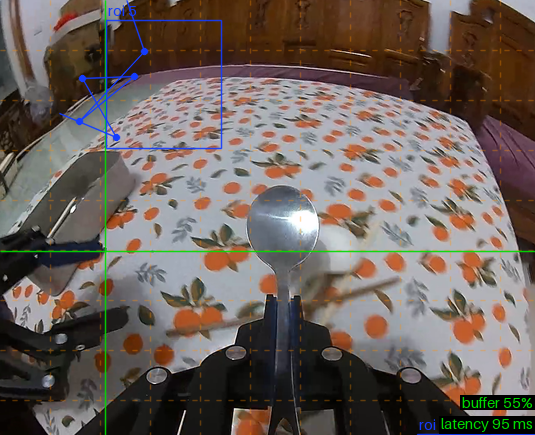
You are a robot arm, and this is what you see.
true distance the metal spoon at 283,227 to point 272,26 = 133.2 centimetres
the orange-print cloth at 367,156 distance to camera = 33.8 centimetres
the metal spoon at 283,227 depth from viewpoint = 14.6 centimetres
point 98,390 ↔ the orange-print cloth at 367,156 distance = 42.8 centimetres
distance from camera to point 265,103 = 48.6 centimetres
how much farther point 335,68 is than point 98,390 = 88.5 centimetres
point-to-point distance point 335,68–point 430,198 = 103.6 centimetres
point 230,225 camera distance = 26.9 centimetres
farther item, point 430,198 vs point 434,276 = point 430,198
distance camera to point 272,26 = 103.3 centimetres
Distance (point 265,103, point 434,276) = 43.9 centimetres
